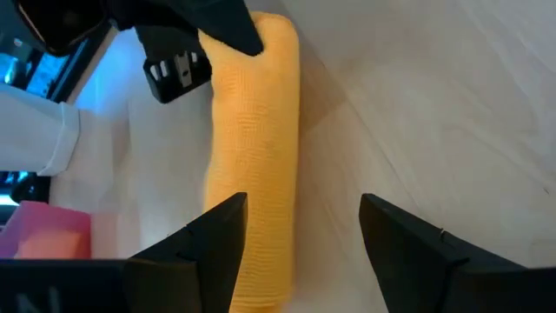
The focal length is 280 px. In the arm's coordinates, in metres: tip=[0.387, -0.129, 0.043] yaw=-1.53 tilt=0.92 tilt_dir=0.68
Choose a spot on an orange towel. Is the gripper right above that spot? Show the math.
Orange towel: pixel (255, 81)
Going straight down, the gripper lands at: (359, 221)
Gap right in the picture ≈ -0.024 m
Gap up in the picture ≈ 0.066 m
Picture right, in the arm's axes = (cos(yaw), sin(yaw)) = (cos(-1.53), sin(-1.53)) = (0.041, -0.999)
Picture up, in the arm's axes = (-sin(yaw), cos(yaw)) = (0.999, 0.041)
Move = gap right × picture right + gap up × picture up = -0.024 × (0.041, -0.999) + 0.066 × (0.999, 0.041) = (0.065, 0.027) m
Goal = tip + move = (0.387, -0.129) + (0.065, 0.027) = (0.452, -0.102) m
Length of the move = √(0.065² + 0.027²) = 0.070 m
Lined up (within 0.02 m)? 0.070 ≥ 0.02, so no
